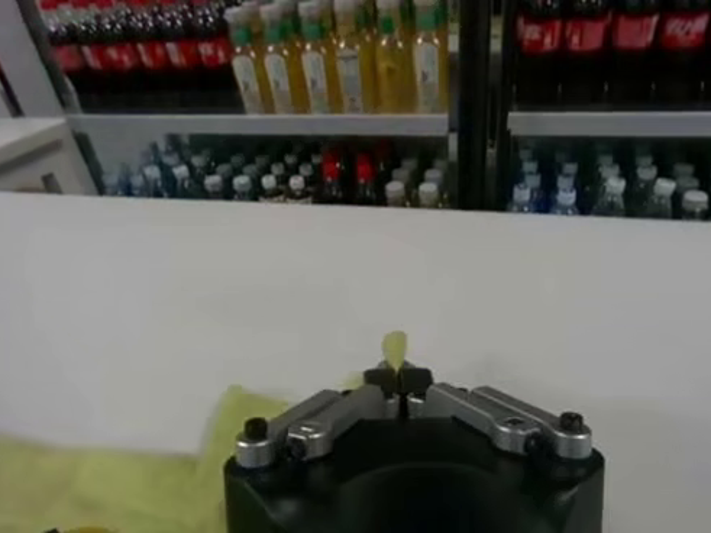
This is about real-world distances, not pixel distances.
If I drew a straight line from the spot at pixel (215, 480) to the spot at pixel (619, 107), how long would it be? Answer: 82.6 centimeters
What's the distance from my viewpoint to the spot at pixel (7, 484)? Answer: 24.3 centimeters
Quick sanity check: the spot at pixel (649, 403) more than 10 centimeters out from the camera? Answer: yes
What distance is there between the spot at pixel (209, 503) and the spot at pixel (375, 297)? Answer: 16.0 centimeters
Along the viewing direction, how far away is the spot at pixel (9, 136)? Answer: 80.0 centimeters
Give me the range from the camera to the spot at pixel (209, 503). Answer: 21.9 centimeters
